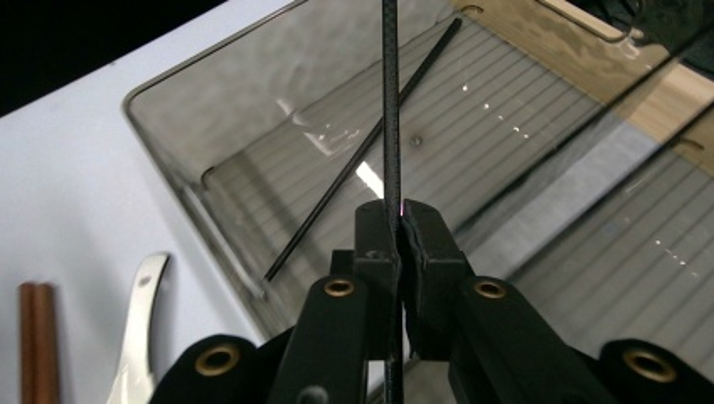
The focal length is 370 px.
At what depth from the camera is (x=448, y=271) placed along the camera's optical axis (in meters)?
0.071

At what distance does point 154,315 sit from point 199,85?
0.133m

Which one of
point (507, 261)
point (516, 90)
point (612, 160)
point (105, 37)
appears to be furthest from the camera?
point (105, 37)

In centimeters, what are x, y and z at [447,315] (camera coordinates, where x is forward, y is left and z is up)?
(7.2, -1.8, -2.3)

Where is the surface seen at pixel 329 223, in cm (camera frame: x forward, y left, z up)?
(22.2, 1.7, -1.3)

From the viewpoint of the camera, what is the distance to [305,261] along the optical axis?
0.213 m

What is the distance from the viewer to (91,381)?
0.195 m

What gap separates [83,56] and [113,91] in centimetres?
6.9

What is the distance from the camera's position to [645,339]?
0.181 meters

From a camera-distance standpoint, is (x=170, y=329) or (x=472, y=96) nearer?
(x=170, y=329)

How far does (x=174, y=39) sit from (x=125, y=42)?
0.184ft

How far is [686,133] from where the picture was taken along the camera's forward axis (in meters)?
0.217

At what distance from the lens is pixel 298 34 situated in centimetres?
21.9

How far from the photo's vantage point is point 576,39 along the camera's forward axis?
0.243m

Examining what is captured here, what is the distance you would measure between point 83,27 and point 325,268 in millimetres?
313

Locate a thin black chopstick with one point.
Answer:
[388,101]

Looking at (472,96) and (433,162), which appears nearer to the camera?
(433,162)

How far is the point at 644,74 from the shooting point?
216mm
